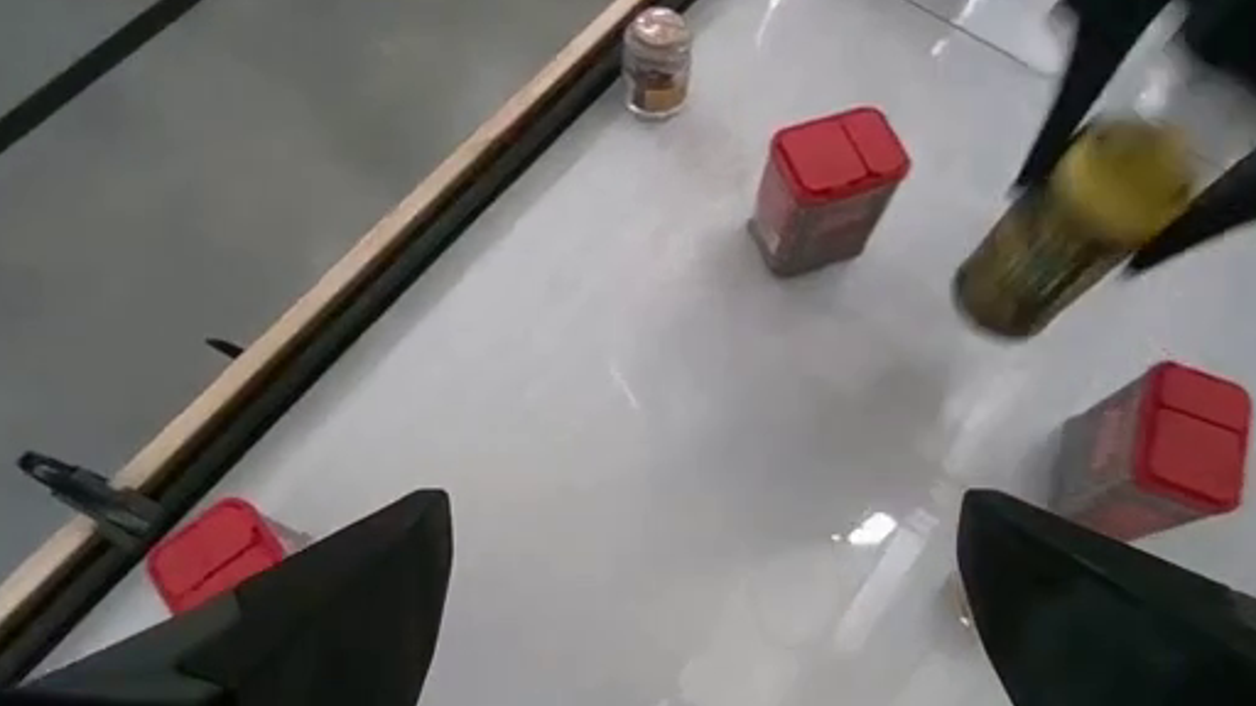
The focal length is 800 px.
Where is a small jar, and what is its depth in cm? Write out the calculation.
Position in the image: (653, 33)
Opposite edges: (657, 8), (657, 118)
Span in pixels = 118 - 8 = 110 px
Actual span ≈ 6.5 cm
Depth = focal length · actual span / span in pixels = 800 · 6.5 / 110 = 47.3 cm
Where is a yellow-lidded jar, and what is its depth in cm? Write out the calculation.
Position in the image: (1080, 221)
Opposite edges: (1037, 189), (1116, 267)
Span in pixels = √((1116 - 1037)² + (267 - 189)²) = 111 px
Actual span ≈ 4.2 cm
Depth = focal length · actual span / span in pixels = 800 · 4.2 / 111 = 30.3 cm
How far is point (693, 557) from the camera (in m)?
0.41
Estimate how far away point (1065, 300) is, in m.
0.33
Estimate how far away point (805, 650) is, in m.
0.40
